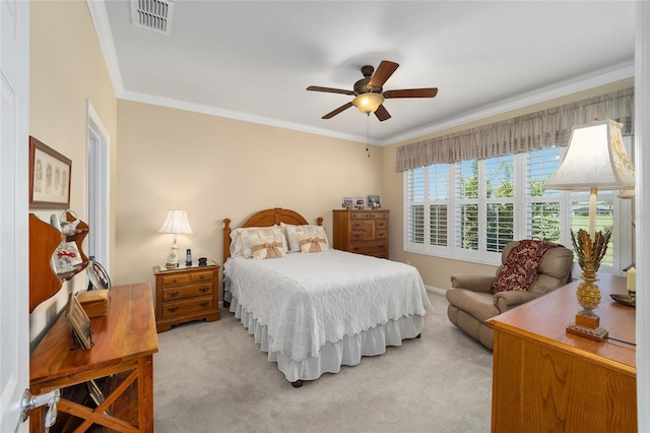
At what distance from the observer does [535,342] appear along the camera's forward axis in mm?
1093

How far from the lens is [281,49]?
2500 millimetres

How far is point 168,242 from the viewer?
3.65 m

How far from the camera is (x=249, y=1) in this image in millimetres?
1956

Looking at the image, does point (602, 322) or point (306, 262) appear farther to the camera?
point (306, 262)

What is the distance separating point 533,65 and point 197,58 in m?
3.23

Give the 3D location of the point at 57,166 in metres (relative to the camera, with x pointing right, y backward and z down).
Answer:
(-1.25, -1.33, -0.24)

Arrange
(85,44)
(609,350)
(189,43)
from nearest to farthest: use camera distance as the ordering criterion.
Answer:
1. (609,350)
2. (85,44)
3. (189,43)

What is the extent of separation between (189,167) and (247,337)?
2.30 metres

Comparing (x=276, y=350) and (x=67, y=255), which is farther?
(x=276, y=350)

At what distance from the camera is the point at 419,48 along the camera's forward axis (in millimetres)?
2480

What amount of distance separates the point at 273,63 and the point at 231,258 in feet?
7.99

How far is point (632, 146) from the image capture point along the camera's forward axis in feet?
9.02

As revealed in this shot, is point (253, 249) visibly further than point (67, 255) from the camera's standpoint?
Yes

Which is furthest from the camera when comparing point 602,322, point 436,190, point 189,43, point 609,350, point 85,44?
point 436,190

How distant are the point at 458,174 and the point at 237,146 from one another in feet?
10.9

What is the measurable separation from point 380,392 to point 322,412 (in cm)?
48

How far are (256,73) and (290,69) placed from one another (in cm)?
38

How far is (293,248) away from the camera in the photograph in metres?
4.12

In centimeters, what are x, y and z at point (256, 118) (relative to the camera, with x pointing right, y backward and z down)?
(-102, -424, -146)

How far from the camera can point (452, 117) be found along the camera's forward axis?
13.9ft

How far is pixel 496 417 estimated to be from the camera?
120 centimetres

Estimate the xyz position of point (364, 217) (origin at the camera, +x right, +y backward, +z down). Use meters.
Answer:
(0.67, -4.84, 0.01)
